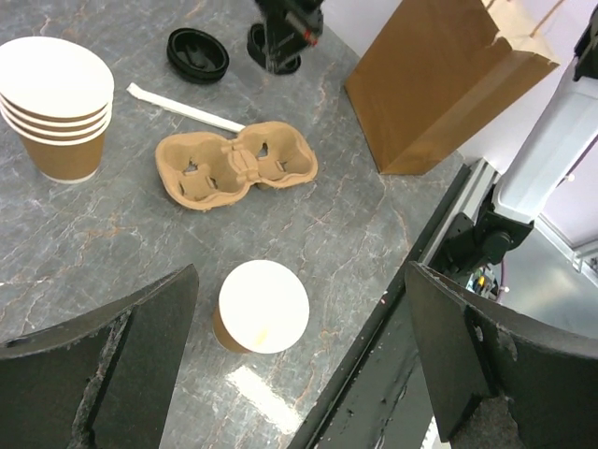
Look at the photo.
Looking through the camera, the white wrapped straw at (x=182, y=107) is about 51.1cm away.
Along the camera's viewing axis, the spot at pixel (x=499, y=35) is 43.4cm out.
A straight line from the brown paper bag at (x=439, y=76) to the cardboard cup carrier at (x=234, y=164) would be 31.3cm long.
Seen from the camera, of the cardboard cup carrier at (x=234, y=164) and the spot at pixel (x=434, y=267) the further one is the spot at pixel (x=434, y=267).
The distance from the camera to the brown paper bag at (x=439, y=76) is 51.4cm.
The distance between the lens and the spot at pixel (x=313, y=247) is 51.0cm.
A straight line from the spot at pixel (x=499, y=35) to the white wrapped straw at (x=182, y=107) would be 41.6cm long.
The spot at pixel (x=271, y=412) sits 39.1cm from the camera.
